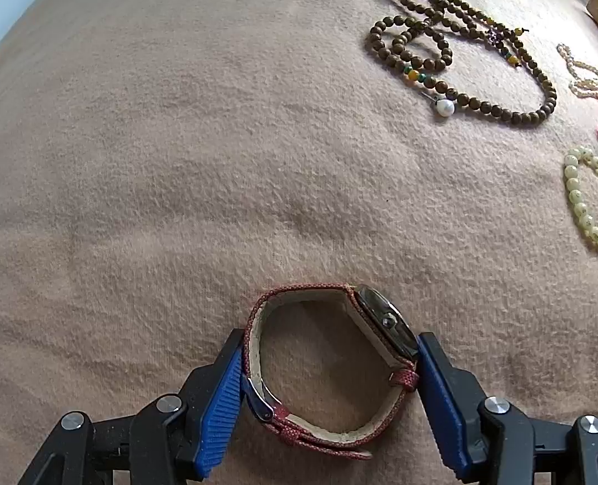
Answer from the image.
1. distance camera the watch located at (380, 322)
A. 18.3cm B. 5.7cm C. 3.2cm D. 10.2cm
D
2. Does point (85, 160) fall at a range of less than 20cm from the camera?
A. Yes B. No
A
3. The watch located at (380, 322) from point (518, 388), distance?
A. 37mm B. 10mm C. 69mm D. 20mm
C
